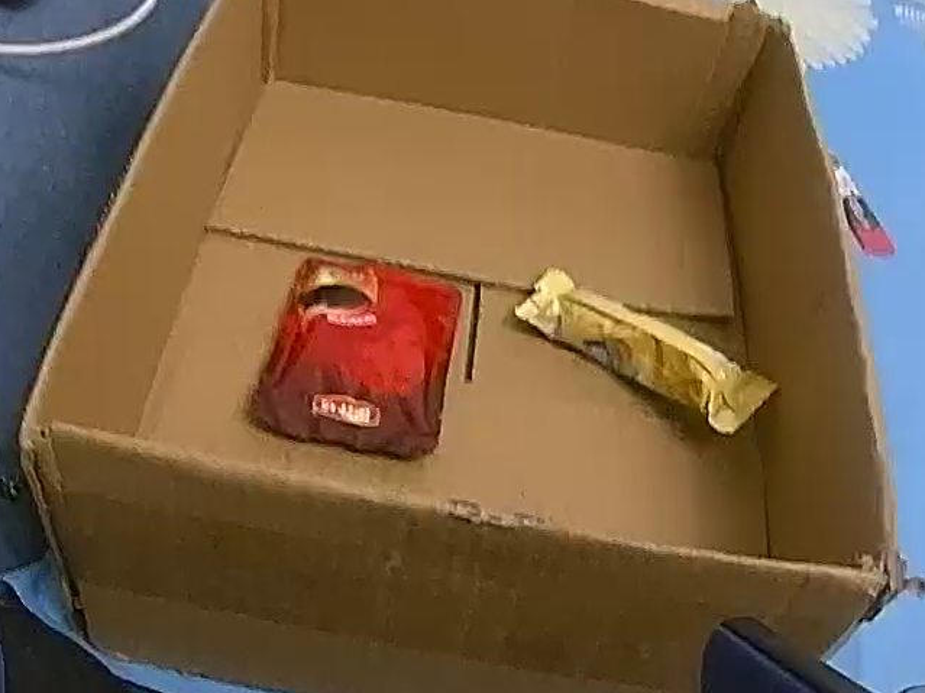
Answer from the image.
<question>Looking at the picture, what's the actual width of the red pouch, in cm? Digits only.</question>
<answer>7.9</answer>
<question>Pick the nearer of the gold bar and the cardboard box.</question>
<answer>cardboard box</answer>
<question>Compute the depth of the red pouch in camera coordinates. [cm] Digits only.</question>
<answer>47.4</answer>
